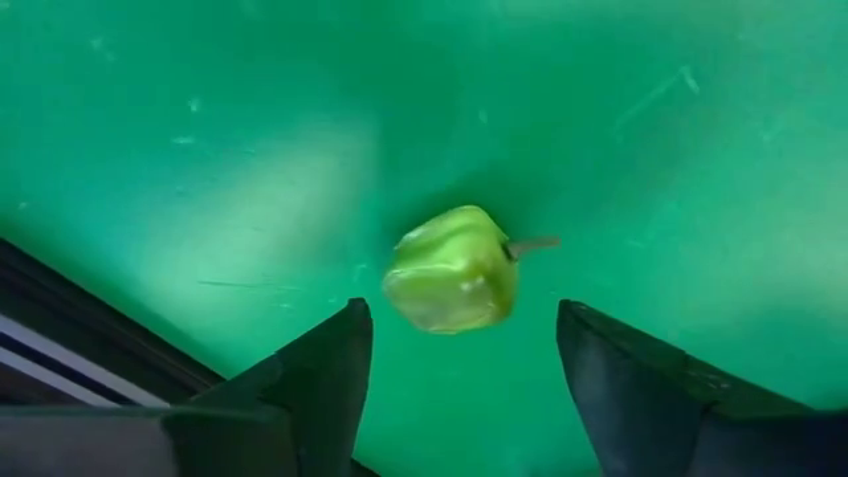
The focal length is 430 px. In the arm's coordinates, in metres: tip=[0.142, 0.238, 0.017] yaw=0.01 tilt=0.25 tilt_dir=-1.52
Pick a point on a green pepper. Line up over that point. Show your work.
Green pepper: pixel (452, 269)
Going straight down, the gripper lands at: (467, 317)
Error right in the picture ≈ -0.004 m
Error up in the picture ≈ 0.014 m
Picture right, in the arm's axes = (cos(yaw), sin(yaw)) = (cos(0.01), sin(0.01)) = (1.000, 0.010)
Picture up, in the arm's axes = (-sin(yaw), cos(yaw)) = (-0.010, 1.000)
Move = error right × picture right + error up × picture up = -0.004 × (1.000, 0.010) + 0.014 × (-0.010, 1.000) = (-0.004, 0.014) m
Goal = tip + move = (0.142, 0.238) + (-0.004, 0.014) = (0.138, 0.252) m
Length of the move = √((-0.004)² + 0.014²) = 0.015 m
Lined up before the move (within 0.02 m)? 0.015 < 0.02, so yes
